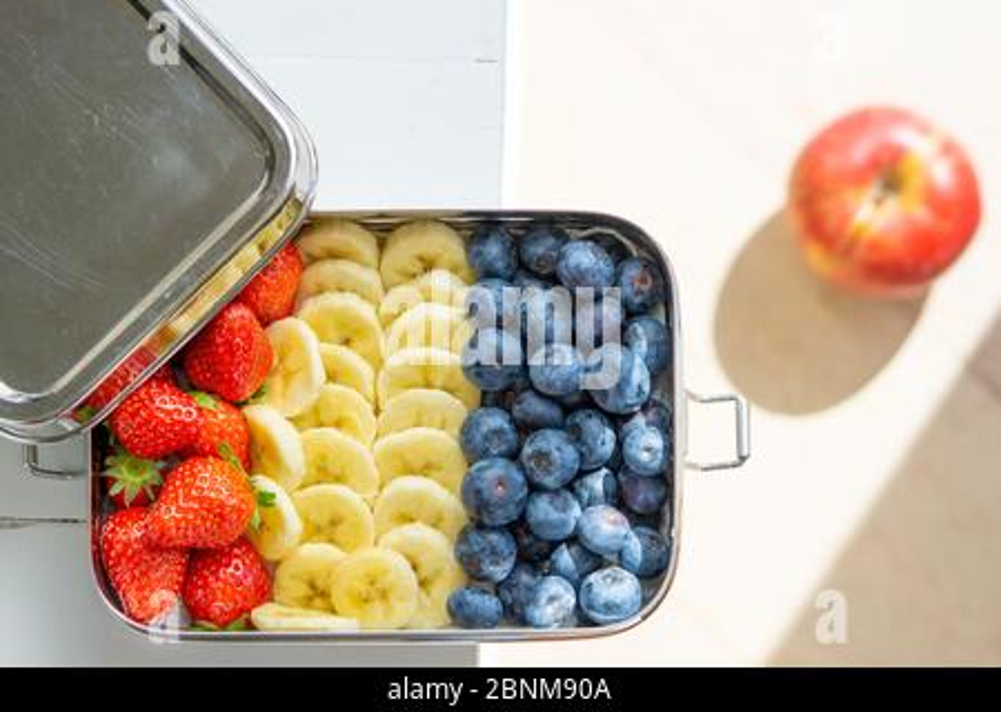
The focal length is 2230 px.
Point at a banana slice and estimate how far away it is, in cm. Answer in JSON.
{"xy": [296, 619], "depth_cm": 69.2}
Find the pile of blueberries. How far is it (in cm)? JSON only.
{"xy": [561, 434], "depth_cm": 70.0}
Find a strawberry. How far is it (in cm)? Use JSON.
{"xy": [141, 566], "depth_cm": 69.1}
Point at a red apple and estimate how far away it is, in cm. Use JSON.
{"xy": [884, 201], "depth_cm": 75.6}
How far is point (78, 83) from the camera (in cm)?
66.7
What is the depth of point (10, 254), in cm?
66.7
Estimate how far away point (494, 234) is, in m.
0.707
